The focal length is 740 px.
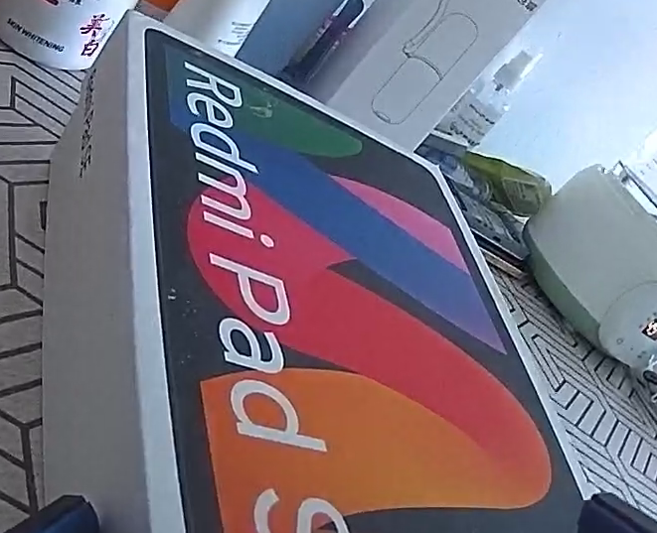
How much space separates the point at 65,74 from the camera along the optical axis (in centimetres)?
36.8

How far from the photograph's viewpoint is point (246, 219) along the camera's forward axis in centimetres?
18.6

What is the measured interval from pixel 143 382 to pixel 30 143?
0.672 feet

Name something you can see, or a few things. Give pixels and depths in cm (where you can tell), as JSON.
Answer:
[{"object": "white Redmi Pad SE box", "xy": [328, 350]}, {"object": "tall white box", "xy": [457, 13], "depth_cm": 44.0}, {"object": "blue holder", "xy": [306, 13], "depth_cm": 45.8}]

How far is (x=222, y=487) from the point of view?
0.439ft

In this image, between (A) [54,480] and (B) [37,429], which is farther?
(B) [37,429]

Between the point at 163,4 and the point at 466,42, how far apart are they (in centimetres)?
18.8

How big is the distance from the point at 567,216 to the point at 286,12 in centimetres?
28.7

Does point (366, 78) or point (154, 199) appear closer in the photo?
point (154, 199)

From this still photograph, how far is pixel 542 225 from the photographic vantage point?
1.985 ft

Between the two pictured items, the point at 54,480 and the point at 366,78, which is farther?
the point at 366,78

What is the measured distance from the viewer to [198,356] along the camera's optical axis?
152mm

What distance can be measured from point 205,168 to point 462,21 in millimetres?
303

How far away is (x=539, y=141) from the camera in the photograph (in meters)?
0.694

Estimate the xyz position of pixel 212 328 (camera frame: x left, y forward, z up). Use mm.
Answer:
(25, 158, -13)

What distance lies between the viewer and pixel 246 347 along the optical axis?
0.521 ft

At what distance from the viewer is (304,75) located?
0.516m

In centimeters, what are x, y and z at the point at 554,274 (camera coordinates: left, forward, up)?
(-18.2, 58.2, -0.5)
